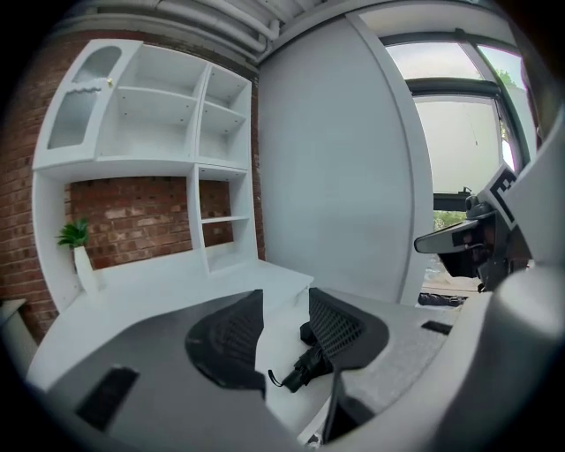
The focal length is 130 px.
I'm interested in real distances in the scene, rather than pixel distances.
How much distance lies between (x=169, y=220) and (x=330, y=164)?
3.253 feet

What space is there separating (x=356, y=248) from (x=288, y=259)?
527 millimetres

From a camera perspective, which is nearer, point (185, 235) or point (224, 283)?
point (224, 283)

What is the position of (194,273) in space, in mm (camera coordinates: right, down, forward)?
(-422, 232, 548)

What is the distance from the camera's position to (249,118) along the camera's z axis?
65.3cm

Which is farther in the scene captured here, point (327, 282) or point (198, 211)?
point (327, 282)

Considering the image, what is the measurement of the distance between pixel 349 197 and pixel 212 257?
853 mm

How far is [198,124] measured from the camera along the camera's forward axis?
45.7cm

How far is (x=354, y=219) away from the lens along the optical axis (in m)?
0.675

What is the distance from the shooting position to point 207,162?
519mm

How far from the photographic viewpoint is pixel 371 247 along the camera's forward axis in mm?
629

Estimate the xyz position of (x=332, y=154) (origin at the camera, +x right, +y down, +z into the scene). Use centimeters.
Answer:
(28.6, -41.2, 69.9)

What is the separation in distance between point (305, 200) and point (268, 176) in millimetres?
407

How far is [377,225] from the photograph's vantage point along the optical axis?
23.58 inches

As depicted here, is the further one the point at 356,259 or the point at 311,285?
the point at 311,285

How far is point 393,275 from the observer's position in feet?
1.828

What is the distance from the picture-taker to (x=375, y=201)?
591 mm
